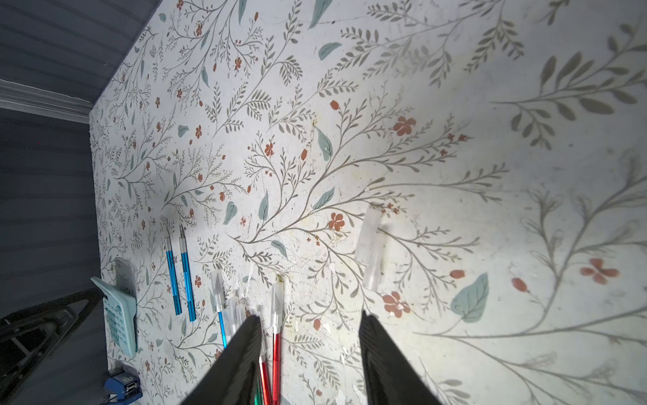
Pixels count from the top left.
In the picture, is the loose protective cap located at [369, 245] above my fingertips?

yes

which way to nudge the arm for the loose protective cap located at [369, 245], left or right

right

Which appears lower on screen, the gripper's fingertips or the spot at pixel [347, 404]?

the spot at pixel [347, 404]

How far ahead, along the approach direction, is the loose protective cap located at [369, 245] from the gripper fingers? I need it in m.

0.083

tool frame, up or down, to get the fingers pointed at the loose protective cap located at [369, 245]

down

